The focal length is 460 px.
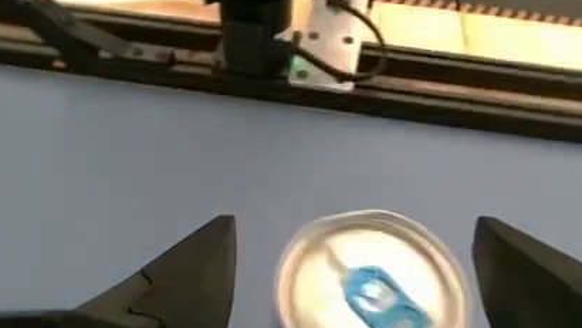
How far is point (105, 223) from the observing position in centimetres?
31.5

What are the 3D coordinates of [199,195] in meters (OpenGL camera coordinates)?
(-0.065, -0.022, -0.335)

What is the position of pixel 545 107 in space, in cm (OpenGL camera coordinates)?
(22.5, 5.0, -38.6)

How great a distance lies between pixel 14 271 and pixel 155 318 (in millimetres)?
276

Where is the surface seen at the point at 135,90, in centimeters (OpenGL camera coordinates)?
(-13.9, 6.7, -42.0)

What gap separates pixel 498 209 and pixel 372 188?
0.093 metres

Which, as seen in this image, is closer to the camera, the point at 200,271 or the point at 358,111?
the point at 200,271

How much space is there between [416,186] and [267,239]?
119 millimetres

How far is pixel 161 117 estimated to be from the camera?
1.290ft

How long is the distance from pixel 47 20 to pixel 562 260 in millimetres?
416

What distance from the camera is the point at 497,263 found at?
0.292ft

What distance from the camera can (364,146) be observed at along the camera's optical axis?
1.224 ft

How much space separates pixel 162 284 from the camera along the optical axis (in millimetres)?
70

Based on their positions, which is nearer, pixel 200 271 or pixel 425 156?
pixel 200 271

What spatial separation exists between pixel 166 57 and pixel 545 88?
344 mm

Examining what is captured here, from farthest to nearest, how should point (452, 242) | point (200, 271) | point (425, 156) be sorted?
point (425, 156) > point (452, 242) > point (200, 271)

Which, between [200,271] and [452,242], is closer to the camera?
[200,271]

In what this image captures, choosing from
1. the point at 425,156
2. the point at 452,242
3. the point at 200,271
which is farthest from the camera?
the point at 425,156

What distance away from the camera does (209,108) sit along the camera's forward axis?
0.403 m

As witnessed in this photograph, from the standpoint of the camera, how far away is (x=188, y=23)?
44.7 cm

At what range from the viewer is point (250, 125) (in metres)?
0.389

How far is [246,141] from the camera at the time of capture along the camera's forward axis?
1.231ft
